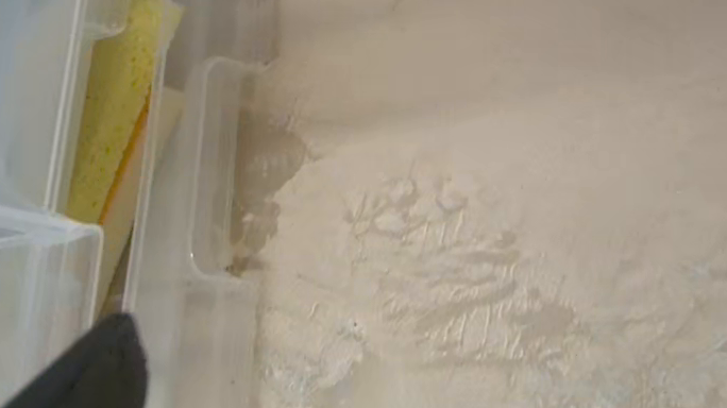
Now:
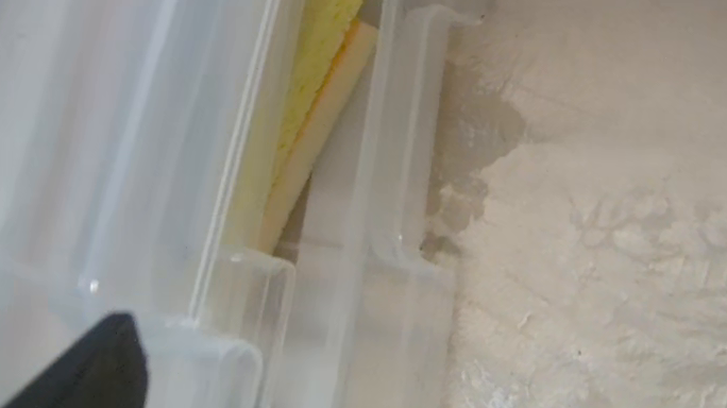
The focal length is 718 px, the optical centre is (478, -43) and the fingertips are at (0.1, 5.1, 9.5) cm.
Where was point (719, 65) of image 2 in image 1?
[444, 67]
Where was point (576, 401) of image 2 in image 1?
[354, 364]
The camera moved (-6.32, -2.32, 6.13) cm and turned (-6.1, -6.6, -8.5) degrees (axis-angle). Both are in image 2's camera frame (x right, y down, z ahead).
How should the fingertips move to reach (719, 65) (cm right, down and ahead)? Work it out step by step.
Match in image 1: (444, 67)
Lens distortion: small
Without the rotation = (444, 67) rotated by (6.1, 6.6, 8.5) degrees = (516, -10)
Disparity in x = 516 − 719 = -203 px
Pixels from centre = 516 − 478 = 38 px
Depth = (focal length × move right − pixels from centre × move ahead) / disparity = (718 × (-6.32) − 38 × 6.13) / (-203) = (-4537.76 − 232.94) / (-203) = -4770.7 / (-203) = 23.5 cm
Right of the camera ≈ 7.9 cm
Down from the camera ≈ 3.3 cm
Offset = (right, down, depth) − fingertips = (7.9, 3.3, 23.5) − (0.1, 5.1, 9.5) = (7.8, -1.8, 14.0) cm
Between the fingers? no
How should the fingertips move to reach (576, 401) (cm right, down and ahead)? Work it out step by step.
Match in image 1: (354, 364)
Lens distortion: small
Without the rotation = (354, 364) rotated by (6.1, 6.6, 8.5) degrees = (393, 248)
Disparity in x = 393 − 576 = -183 px
Pixels from centre = 393 − 478 = -85 px
Depth = (focal length × move right − pixels from centre × move ahead) / disparity = (718 × (-6.32) − (-85) × 6.13) / (-183) = (-4537.76 − (-521.05)) / (-183) = -4016.71 / (-183) = 21.9 cm
Right of the camera ≈ 3.0 cm
Down from the camera ≈ 12.6 cm
Offset = (right, down, depth) − fingertips = (3.0, 12.6, 21.9) − (0.1, 5.1, 9.5) = (2.9, 7.5, 12.4) cm
Between the fingers? no
